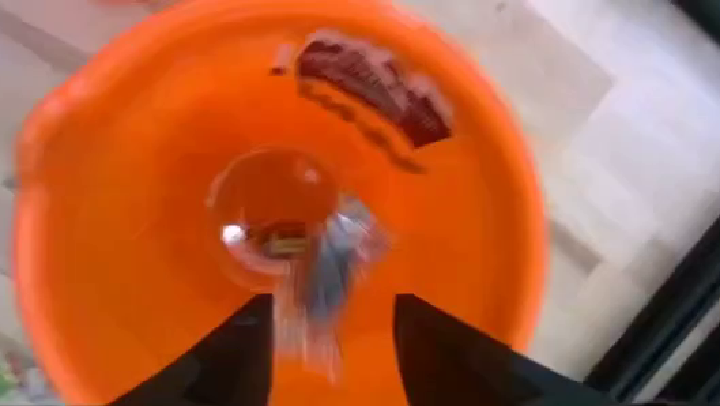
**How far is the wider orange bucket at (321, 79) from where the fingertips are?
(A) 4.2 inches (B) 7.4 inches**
(A) 4.2 inches

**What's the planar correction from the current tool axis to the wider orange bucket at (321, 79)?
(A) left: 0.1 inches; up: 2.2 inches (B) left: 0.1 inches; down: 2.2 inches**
(A) left: 0.1 inches; up: 2.2 inches

